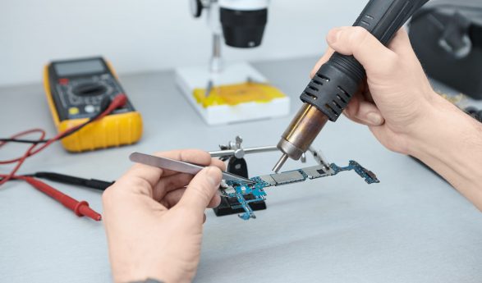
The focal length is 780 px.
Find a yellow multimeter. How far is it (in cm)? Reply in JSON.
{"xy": [85, 104], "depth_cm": 95.3}
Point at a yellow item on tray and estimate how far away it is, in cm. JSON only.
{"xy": [237, 94], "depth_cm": 104.6}
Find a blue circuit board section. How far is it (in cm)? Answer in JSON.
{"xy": [286, 180], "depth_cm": 76.5}
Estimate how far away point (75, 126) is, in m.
0.913
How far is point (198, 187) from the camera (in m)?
0.704
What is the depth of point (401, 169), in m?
0.922
